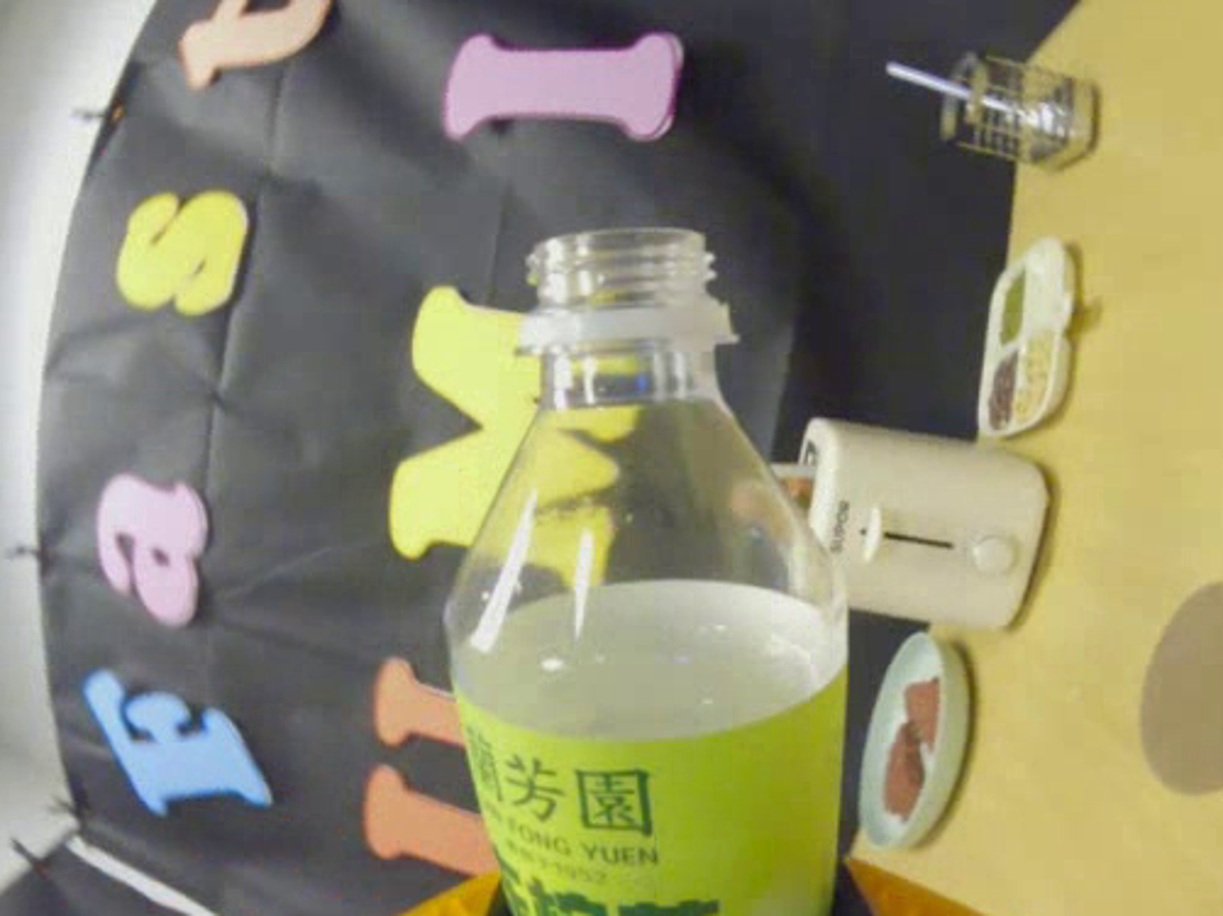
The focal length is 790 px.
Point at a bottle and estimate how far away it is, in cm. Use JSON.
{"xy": [648, 609], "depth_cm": 9.6}
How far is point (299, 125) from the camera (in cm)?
74.6
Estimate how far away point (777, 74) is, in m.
0.701
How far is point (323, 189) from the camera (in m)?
0.762
